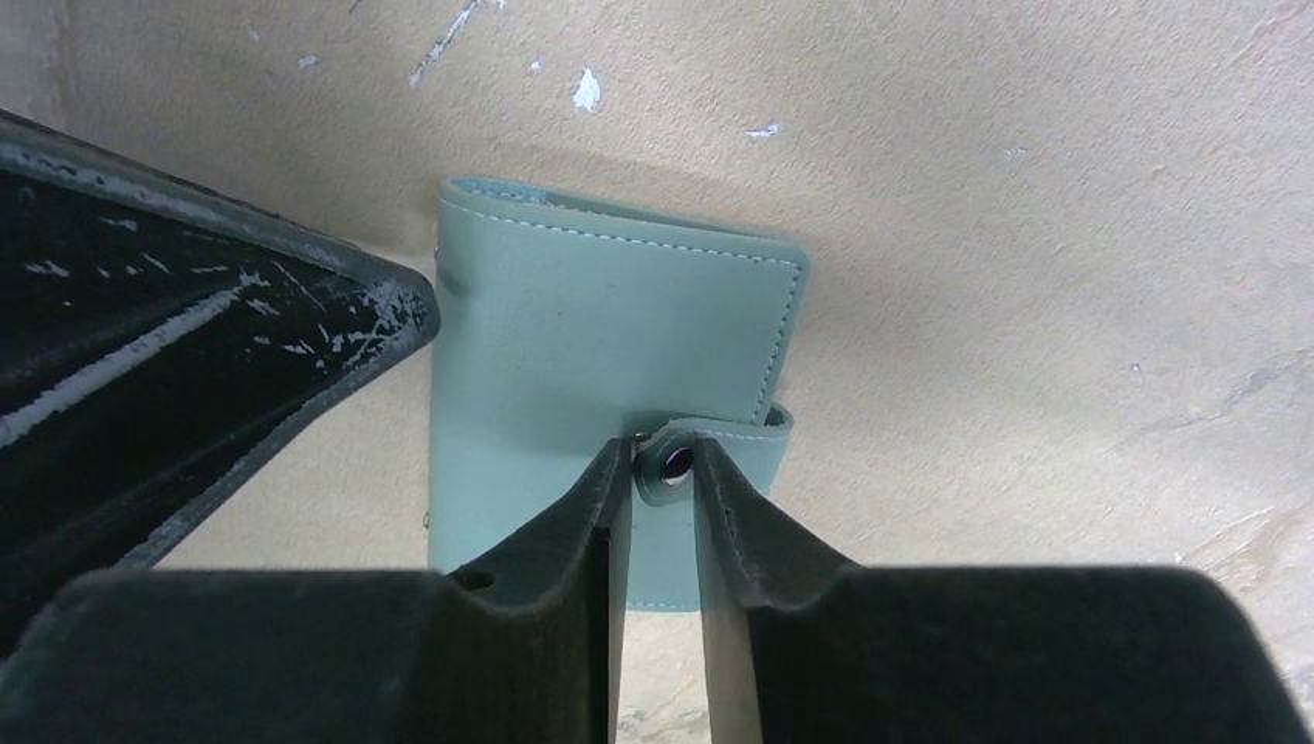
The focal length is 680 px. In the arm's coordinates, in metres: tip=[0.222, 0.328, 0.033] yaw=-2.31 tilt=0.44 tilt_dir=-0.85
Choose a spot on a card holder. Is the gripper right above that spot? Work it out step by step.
Card holder: pixel (617, 306)
Spot straight below the gripper: (662, 452)
Error right in the picture ≈ -0.009 m
Error up in the picture ≈ 0.034 m
Picture right, in the arm's axes = (cos(yaw), sin(yaw)) = (cos(-2.31), sin(-2.31)) = (-0.674, -0.739)
Picture up, in the arm's axes = (-sin(yaw), cos(yaw)) = (0.739, -0.674)
Move = error right · picture right + error up · picture up = -0.009 · (-0.674, -0.739) + 0.034 · (0.739, -0.674) = (0.031, -0.016) m
Goal = tip + move = (0.222, 0.328) + (0.031, -0.016) = (0.253, 0.312) m
Distance to move = √(0.031² + (-0.016)²) = 0.035 m
Lined up (within 0.02 m)? 0.035 ≥ 0.02, so no
